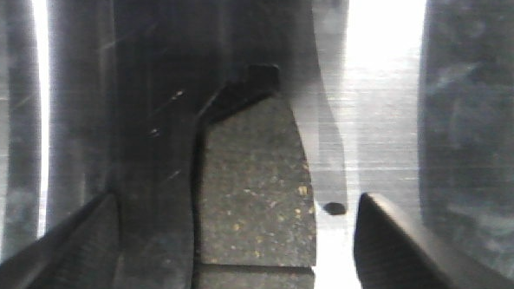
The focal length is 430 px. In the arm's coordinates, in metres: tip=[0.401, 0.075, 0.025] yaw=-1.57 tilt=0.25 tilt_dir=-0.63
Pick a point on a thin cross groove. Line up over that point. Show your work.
Thin cross groove: at (256, 268)
Going straight down, the gripper lands at: (232, 215)
Error right in the image ≈ 0.008 m
Error up in the image ≈ -0.017 m
Image right, in the arm's axes = (cos(yaw), sin(yaw)) = (cos(-1.57), sin(-1.57)) = (0.001, -1.000)
Image up, in the arm's axes = (-sin(yaw), cos(yaw)) = (1.000, 0.001)
Move = error right · image right + error up · image up = 0.008 · (0.001, -1.000) + (-0.017) · (1.000, 0.001) = (-0.017, -0.008) m
Goal = tip + move = (0.401, 0.075) + (-0.017, -0.008) = (0.384, 0.067) m
Distance to move = √((-0.017)² + (-0.008)²) = 0.019 m
Lined up to begin with (within 0.02 m)? 0.019 < 0.02, so yes
